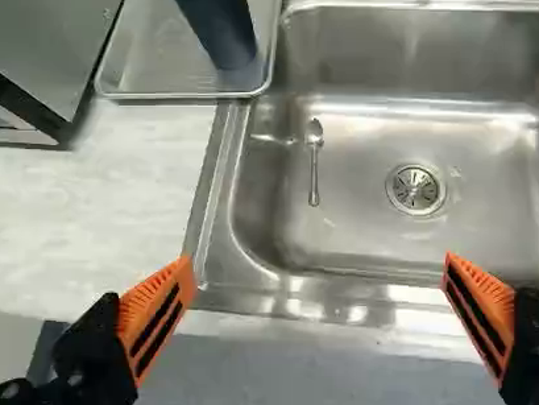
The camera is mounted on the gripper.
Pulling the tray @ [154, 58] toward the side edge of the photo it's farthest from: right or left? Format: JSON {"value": "right"}
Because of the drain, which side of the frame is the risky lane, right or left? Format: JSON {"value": "right"}
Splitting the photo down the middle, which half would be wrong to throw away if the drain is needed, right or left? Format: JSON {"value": "right"}
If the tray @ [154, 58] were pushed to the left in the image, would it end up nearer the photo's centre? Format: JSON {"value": "no"}
